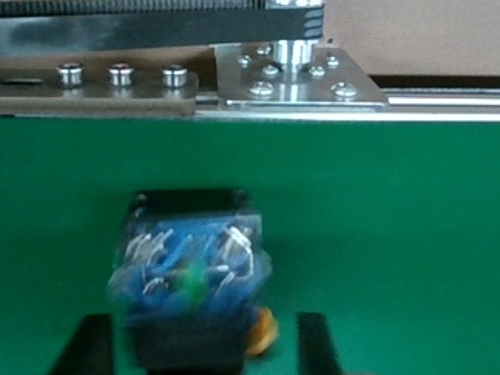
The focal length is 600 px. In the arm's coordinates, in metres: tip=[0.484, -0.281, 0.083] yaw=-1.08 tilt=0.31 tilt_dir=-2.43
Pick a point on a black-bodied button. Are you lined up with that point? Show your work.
Black-bodied button: at (192, 273)
Spot straight below the gripper: (205, 345)
Gap right in the image ≈ -0.003 m
Gap up in the image ≈ 0.020 m
Image right, in the arm's axes = (cos(yaw), sin(yaw)) = (cos(-1.08), sin(-1.08)) = (0.471, -0.882)
Image up, in the arm's axes = (-sin(yaw), cos(yaw)) = (0.882, 0.471)
Move = gap right * image right + gap up * image up = -0.003 * (0.471, -0.882) + 0.020 * (0.882, 0.471) = (0.016, 0.012) m
Goal = tip + move = (0.484, -0.281) + (0.016, 0.012) = (0.500, -0.269) m
Distance to move = sqrt(0.016^2 + 0.012^2) = 0.02000 m
Lined up (within 0.02 m)? 0.02000 >= 0.02, so no
